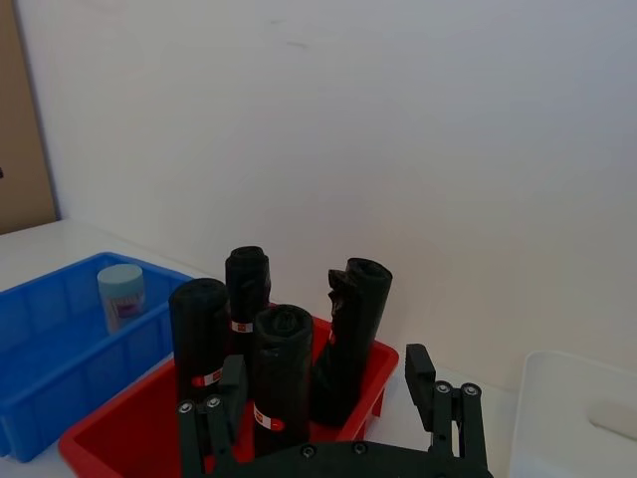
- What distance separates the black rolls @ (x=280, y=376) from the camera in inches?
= 10.1
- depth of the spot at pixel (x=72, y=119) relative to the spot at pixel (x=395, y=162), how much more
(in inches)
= 10.9
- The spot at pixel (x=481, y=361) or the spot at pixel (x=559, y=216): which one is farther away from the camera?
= spot at pixel (x=481, y=361)
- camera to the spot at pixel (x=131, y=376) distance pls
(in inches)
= 16.3
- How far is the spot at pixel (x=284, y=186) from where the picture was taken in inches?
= 20.4
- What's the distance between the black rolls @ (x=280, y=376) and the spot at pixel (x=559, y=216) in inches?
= 11.6
